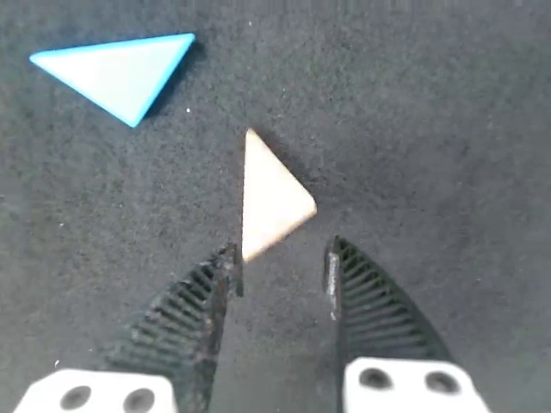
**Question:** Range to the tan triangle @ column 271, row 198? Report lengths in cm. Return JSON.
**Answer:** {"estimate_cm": 14.1}

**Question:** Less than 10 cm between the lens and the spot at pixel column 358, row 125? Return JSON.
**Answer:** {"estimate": false}

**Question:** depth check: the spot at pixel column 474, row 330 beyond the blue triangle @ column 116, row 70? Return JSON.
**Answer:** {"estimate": true}

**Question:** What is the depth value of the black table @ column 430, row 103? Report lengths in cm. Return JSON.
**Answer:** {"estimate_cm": 13.8}

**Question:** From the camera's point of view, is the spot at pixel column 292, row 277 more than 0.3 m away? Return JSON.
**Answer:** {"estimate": false}

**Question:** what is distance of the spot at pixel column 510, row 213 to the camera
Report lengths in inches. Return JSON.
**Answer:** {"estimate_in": 6.1}

